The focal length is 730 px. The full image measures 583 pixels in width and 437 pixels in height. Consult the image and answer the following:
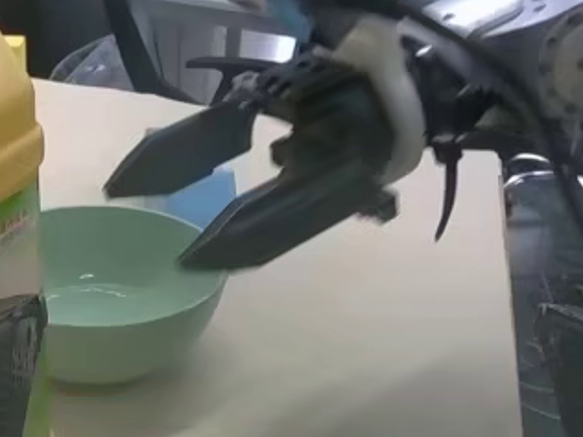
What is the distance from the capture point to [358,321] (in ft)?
1.413

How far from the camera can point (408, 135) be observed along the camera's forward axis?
278mm

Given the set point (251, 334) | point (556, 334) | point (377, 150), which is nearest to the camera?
point (556, 334)

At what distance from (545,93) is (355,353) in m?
0.167

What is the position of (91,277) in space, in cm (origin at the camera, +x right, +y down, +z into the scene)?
(-11.4, 3.4, 40.8)

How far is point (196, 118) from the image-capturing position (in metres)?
0.303

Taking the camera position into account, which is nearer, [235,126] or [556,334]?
[556,334]

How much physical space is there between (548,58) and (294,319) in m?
0.197

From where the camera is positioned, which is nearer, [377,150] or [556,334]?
[556,334]

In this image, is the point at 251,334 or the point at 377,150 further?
the point at 251,334

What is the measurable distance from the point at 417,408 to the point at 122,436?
14.7 centimetres

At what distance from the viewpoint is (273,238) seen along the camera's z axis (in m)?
0.257

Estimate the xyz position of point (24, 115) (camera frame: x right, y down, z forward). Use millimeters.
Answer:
(-68, -27, 185)

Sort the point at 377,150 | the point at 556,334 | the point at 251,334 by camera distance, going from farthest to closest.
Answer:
the point at 251,334 > the point at 377,150 > the point at 556,334

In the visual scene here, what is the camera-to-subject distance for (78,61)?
1.082 m

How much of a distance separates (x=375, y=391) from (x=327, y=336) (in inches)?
2.03

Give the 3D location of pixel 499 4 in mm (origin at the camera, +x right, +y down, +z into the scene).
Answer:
(89, -92, 327)

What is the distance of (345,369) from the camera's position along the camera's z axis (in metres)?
0.386

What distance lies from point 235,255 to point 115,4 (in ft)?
3.401

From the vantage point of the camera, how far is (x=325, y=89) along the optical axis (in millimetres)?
276

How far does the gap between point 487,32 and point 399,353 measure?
18.0cm

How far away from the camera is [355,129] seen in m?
0.272

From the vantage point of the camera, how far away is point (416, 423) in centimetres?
35.4
